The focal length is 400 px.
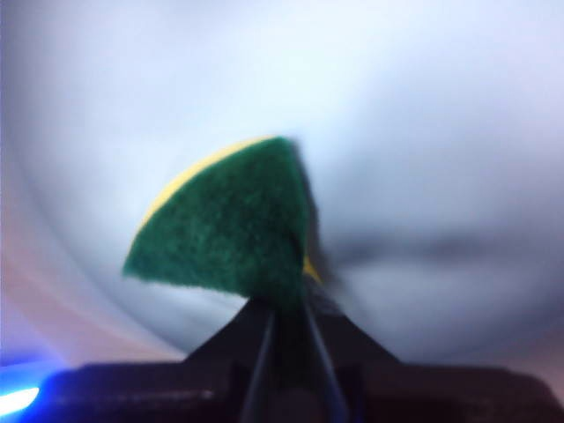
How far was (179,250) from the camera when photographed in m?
0.159

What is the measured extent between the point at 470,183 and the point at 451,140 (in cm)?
1.9

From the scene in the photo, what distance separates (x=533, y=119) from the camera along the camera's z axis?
5.63 inches

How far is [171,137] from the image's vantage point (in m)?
0.169

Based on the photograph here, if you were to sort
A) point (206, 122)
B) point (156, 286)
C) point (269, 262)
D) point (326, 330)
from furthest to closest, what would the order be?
point (156, 286) → point (206, 122) → point (269, 262) → point (326, 330)

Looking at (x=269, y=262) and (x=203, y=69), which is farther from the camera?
(x=203, y=69)

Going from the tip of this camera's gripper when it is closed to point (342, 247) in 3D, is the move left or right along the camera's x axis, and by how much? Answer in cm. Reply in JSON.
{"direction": "right", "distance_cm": 2.3}

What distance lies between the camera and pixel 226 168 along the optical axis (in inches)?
5.80

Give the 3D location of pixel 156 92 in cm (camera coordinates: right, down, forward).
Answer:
(-5.4, -4.8, 16.3)

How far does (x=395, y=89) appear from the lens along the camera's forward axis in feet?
0.480

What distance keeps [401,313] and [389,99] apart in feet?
0.308

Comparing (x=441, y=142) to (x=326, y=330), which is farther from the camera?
(x=441, y=142)

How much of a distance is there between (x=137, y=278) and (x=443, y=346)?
14.7 cm

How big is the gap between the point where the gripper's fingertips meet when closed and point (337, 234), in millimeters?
44

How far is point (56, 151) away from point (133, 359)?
11.0 cm

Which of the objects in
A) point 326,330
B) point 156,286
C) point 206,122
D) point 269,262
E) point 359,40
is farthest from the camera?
point 156,286

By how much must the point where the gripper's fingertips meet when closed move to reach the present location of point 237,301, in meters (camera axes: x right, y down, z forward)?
(-0.026, 0.021, 0.069)

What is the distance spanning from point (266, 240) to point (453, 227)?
0.264 feet

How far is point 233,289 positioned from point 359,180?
0.216 ft

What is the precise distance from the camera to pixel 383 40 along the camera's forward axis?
5.58 inches

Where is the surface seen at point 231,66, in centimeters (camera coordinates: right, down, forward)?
(-2.2, -5.5, 15.3)

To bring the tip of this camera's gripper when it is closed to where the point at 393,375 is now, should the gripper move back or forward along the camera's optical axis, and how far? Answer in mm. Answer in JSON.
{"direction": "back", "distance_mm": 77}

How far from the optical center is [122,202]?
7.10 inches

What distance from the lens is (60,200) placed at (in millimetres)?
181

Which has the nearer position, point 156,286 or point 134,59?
point 134,59

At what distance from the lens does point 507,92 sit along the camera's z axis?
141mm

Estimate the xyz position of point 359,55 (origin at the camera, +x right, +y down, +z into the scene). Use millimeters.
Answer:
(26, -56, 144)
